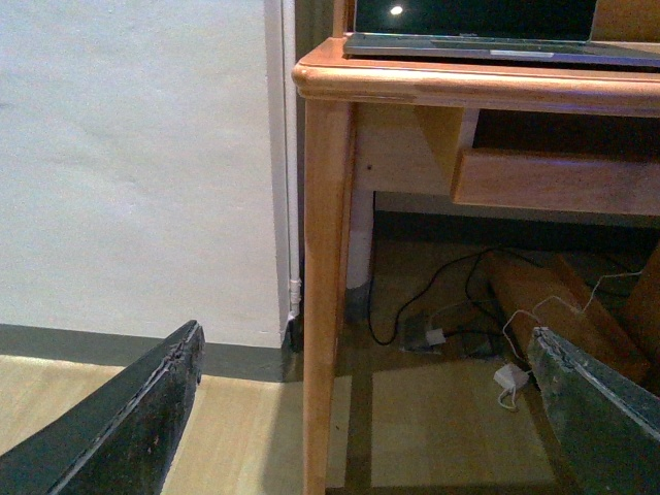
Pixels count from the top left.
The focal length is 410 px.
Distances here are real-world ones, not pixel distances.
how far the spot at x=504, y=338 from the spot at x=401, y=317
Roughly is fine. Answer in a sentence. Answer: The spot at x=504, y=338 and the spot at x=401, y=317 are 28 cm apart.
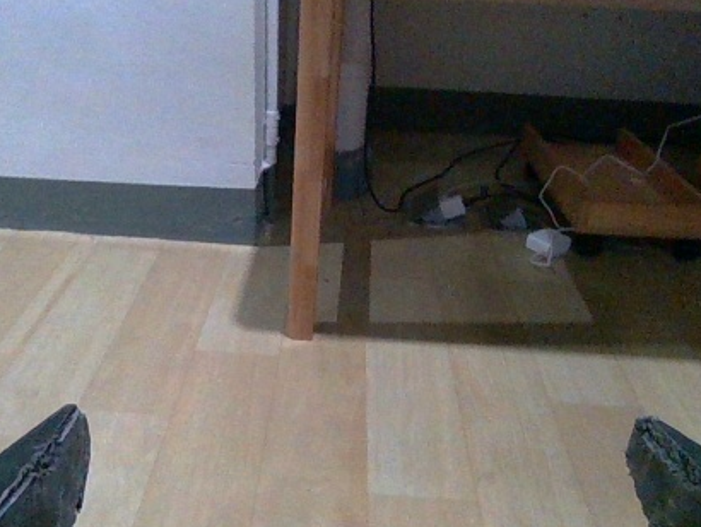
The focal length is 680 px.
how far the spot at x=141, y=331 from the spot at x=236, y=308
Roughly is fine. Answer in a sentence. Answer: The spot at x=141, y=331 and the spot at x=236, y=308 are 15 cm apart.
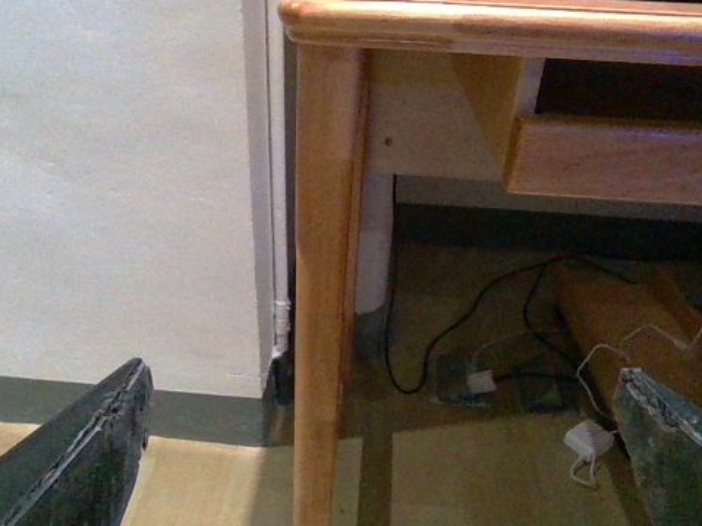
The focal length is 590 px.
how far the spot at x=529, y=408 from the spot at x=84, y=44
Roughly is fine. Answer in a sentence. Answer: The spot at x=529, y=408 and the spot at x=84, y=44 are 91 cm apart.
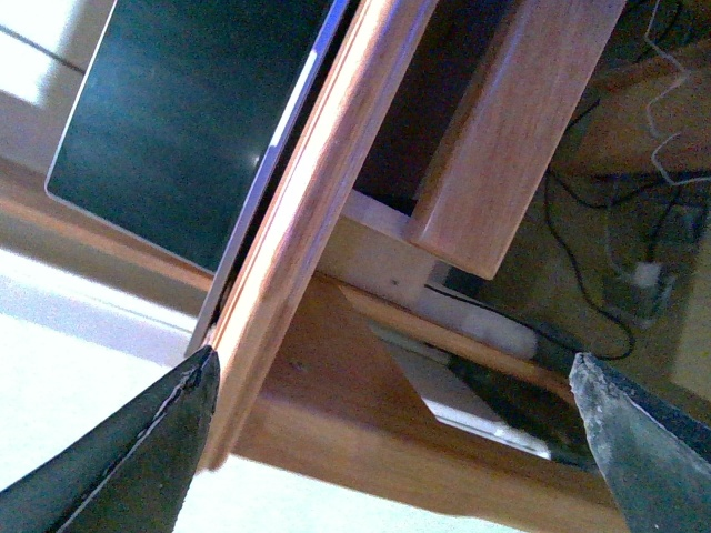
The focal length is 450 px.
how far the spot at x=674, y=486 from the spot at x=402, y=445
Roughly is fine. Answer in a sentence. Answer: The spot at x=674, y=486 and the spot at x=402, y=445 are 19 cm apart.
